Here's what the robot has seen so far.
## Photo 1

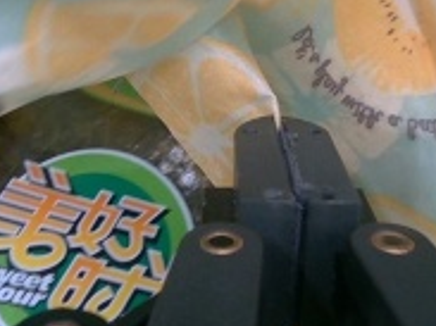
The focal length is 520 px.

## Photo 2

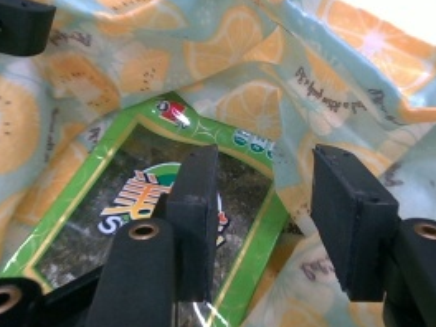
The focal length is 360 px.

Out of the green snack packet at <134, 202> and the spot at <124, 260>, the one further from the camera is the green snack packet at <134, 202>.
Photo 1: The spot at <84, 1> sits 8.5 centimetres from the camera.
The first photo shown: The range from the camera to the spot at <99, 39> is 8.9 centimetres.
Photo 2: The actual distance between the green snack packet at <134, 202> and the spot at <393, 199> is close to 13.2 centimetres.
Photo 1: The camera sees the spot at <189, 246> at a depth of 7.1 centimetres.
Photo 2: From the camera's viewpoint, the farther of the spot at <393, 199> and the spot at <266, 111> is the spot at <266, 111>.
